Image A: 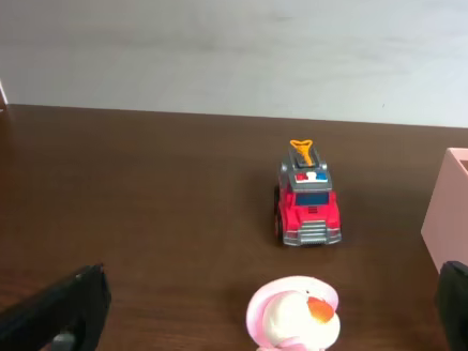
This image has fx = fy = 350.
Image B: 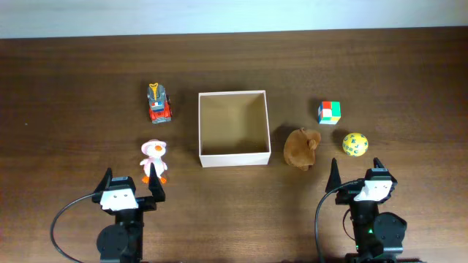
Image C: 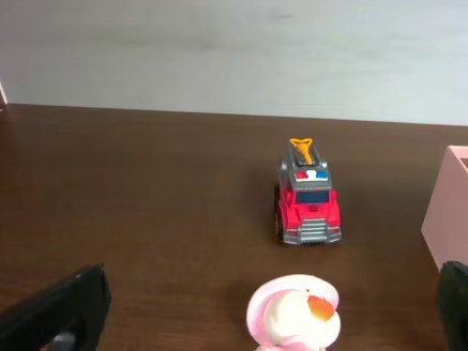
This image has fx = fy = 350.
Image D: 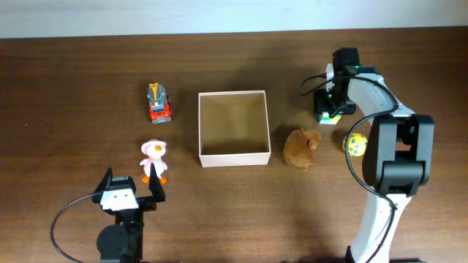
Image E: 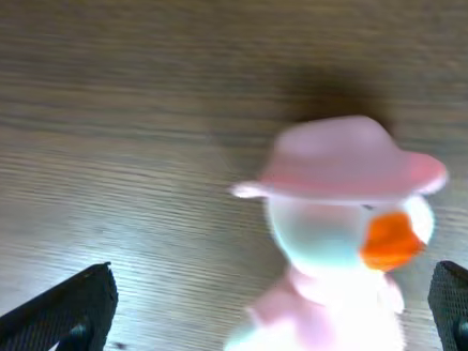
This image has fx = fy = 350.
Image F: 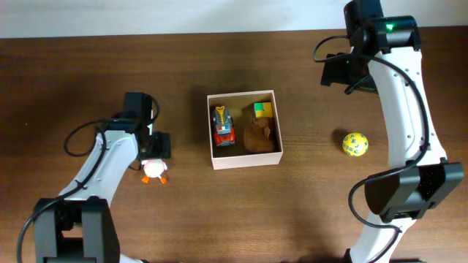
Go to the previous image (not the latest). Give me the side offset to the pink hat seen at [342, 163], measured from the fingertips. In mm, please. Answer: 21 mm right
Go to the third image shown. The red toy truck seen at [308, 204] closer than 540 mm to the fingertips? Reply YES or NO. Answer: YES
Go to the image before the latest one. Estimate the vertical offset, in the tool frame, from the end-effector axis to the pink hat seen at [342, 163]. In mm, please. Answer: 24 mm up
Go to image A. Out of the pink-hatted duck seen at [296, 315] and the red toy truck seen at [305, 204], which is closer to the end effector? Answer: the pink-hatted duck
